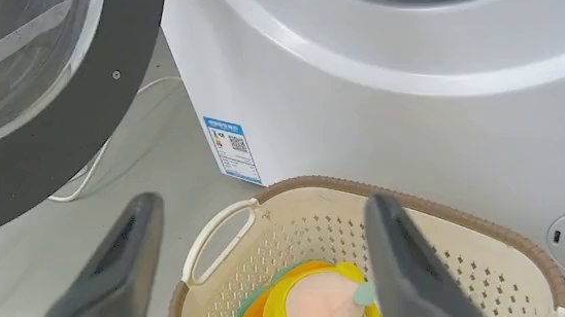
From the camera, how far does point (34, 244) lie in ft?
2.632

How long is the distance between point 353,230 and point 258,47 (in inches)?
8.63

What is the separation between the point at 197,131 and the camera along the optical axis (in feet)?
3.092

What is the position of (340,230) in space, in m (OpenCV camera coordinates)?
(0.062, 0.077, 0.554)

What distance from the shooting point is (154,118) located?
3.340 feet

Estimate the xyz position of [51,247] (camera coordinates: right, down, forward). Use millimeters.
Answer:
(-374, 143, 788)

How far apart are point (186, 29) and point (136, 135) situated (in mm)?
441

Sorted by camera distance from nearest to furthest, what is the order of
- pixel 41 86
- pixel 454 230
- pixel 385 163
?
pixel 41 86 < pixel 454 230 < pixel 385 163

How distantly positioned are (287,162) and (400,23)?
0.250 meters

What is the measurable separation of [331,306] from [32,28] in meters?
0.342

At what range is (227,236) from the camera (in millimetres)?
676

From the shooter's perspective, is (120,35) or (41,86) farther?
(120,35)

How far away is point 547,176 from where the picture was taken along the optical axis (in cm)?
45.1

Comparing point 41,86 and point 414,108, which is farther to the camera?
point 414,108

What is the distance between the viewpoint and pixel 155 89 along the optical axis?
1.100 m

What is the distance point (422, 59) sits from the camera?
466 millimetres

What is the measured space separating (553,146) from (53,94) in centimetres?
42.4

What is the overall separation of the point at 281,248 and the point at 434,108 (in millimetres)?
217

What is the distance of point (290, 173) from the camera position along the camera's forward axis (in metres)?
0.664

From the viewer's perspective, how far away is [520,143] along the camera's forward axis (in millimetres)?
446

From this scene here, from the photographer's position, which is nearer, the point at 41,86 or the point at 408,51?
the point at 41,86

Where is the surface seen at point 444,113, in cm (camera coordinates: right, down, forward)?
(14.4, -4.1, 46.8)

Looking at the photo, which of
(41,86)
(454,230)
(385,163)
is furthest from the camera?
(385,163)
